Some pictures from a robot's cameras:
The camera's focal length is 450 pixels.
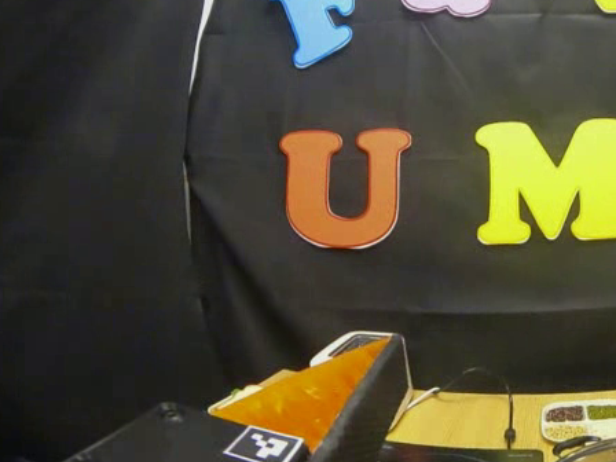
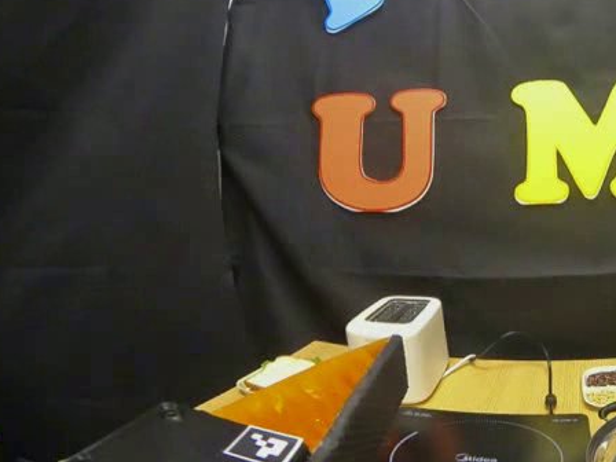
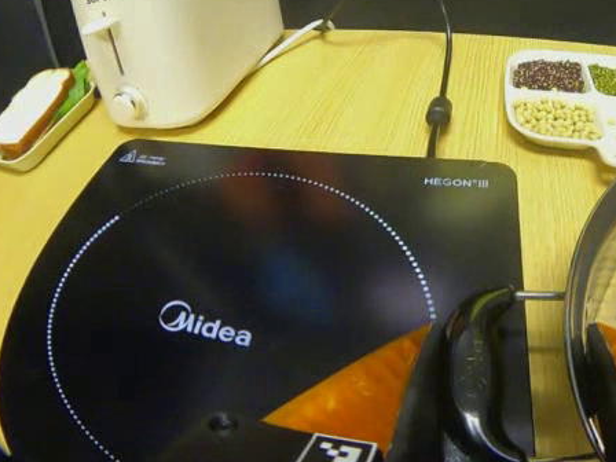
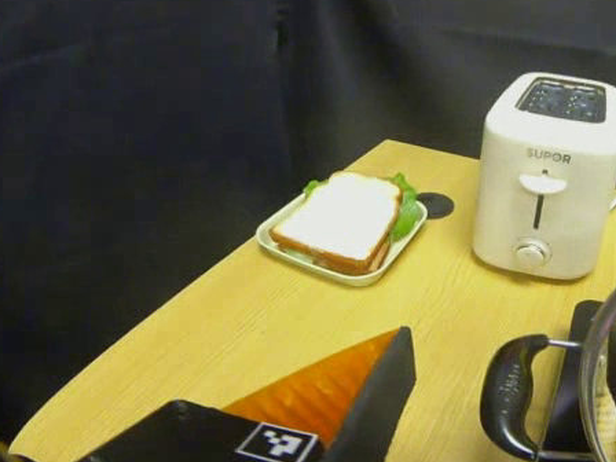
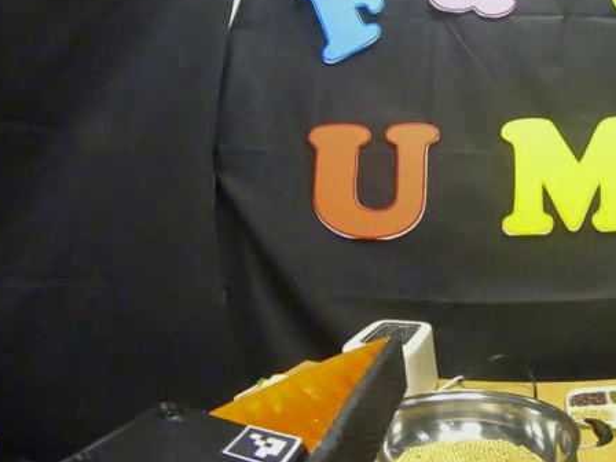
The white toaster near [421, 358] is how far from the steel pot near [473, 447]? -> 26 cm.
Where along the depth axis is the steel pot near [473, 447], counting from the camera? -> 50 cm.
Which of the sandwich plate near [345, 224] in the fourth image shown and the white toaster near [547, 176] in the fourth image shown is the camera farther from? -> The sandwich plate.
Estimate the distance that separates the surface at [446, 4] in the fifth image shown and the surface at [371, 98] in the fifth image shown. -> 34 cm.
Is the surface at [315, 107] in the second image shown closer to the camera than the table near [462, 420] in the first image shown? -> No.
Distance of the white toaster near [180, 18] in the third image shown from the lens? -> 31 cm.
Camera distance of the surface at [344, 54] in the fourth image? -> 65 cm.
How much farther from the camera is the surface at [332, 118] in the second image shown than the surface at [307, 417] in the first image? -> 90 cm.
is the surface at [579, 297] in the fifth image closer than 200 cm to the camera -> Yes.
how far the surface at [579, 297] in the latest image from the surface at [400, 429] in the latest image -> 54 cm.
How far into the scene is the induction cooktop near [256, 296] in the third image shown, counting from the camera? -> 19 cm.
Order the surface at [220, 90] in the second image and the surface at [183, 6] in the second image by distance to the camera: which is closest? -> The surface at [183, 6] in the second image.
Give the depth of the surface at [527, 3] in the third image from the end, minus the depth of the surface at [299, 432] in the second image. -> 33 cm.
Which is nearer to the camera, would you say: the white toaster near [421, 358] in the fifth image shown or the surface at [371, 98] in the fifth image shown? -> The white toaster near [421, 358] in the fifth image shown.
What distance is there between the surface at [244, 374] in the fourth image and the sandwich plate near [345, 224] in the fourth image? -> 18 cm.
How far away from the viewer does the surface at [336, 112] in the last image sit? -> 107 cm.
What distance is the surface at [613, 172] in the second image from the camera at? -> 72 cm.
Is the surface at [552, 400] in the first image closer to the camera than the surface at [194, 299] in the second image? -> Yes.
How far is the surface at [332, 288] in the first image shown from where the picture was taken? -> 102 cm.
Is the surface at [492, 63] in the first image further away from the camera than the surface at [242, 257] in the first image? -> No.
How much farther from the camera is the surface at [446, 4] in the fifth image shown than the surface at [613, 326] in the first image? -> 20 cm.
